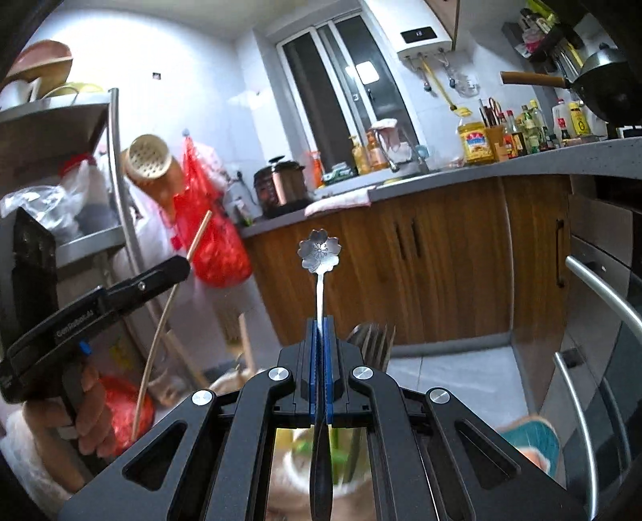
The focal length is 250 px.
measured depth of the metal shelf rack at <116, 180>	39.2 centimetres
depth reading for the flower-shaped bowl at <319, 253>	15.7 centimetres
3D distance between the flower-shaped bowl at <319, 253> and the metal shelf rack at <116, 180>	54.8 centimetres
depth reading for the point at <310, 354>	9.4 centimetres
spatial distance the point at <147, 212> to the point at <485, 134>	144.6 centimetres
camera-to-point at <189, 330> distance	85.7 centimetres
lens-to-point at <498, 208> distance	70.7 centimetres
